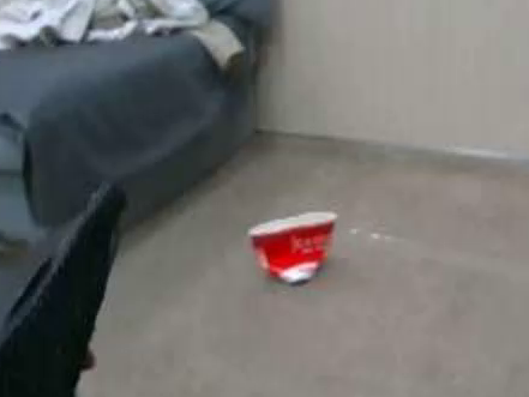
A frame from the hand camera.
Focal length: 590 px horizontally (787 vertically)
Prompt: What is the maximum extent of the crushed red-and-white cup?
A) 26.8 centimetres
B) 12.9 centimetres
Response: B)

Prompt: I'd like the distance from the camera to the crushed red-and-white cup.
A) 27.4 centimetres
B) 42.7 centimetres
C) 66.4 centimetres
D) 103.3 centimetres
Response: D)

